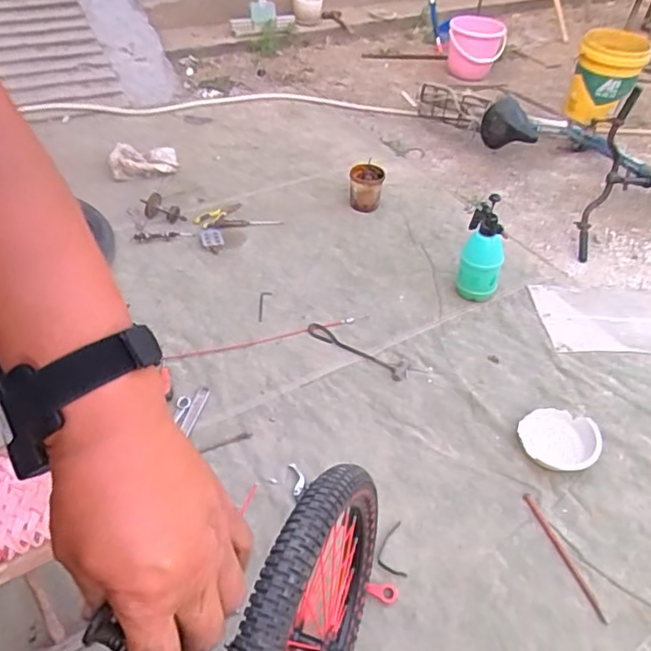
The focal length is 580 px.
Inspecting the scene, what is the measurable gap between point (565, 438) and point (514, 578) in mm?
334

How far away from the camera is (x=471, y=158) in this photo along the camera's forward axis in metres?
2.151

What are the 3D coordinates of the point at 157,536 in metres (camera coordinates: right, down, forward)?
(-0.083, 0.104, 0.288)

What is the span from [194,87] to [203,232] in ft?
3.835

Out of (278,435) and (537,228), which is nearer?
(278,435)

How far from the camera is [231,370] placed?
4.948ft

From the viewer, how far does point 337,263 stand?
1.807 m

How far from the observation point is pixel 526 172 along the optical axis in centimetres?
211.7

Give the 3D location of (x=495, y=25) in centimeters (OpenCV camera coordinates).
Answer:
(65.1, -114.9, 223.2)

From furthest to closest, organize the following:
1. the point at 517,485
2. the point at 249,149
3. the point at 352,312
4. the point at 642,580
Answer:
the point at 249,149 → the point at 352,312 → the point at 517,485 → the point at 642,580

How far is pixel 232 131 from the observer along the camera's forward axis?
2380mm

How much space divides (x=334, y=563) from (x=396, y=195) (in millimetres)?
1365

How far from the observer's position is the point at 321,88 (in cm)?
273.5

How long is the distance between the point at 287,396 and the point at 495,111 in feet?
3.906

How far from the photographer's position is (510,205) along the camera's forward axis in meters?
2.002

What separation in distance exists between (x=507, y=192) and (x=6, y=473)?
5.544 ft

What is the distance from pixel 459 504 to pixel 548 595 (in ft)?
0.776

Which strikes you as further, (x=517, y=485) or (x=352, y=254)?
(x=352, y=254)

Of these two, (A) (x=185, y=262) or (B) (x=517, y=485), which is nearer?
(B) (x=517, y=485)

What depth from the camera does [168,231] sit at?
1.931 m

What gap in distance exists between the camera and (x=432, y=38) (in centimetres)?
256.6

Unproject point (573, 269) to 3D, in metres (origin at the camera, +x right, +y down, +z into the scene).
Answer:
(0.742, -0.167, 1.740)

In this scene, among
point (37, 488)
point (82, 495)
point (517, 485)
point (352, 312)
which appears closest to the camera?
point (82, 495)
